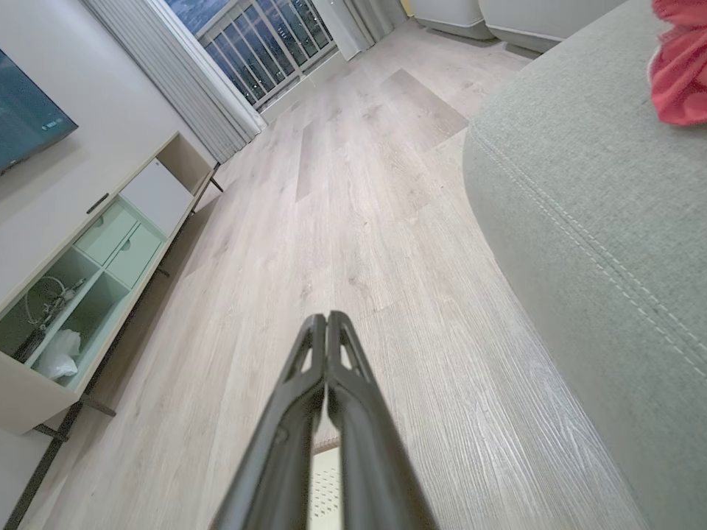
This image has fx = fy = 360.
Question: depth of the spot at 26,363 relative to the spot at 588,175, how much more
Answer: 0.778 meters

Question: does the spot at 342,290 sit closer to the lens than the spot at 99,331 does
(Y/N)
Answer: Y

Question: Is it the spot at 52,185 or the spot at 21,234 that's farther from the camera?
Answer: The spot at 52,185

Question: Work out how far the spot at 680,157 is from the camera's viewpoint.
Answer: 0.215 meters

